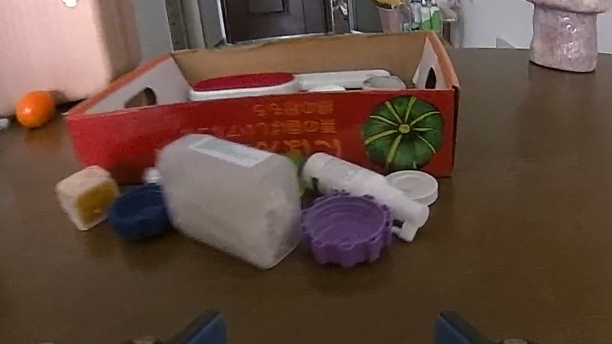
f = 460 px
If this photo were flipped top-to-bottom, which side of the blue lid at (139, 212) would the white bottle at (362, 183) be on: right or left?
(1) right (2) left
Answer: 1
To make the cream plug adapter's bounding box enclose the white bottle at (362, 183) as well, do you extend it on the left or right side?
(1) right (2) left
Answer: 1
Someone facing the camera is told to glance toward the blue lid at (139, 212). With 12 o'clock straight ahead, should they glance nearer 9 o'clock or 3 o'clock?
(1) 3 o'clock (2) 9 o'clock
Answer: 1
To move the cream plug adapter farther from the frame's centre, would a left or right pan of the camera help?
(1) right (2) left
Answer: 1
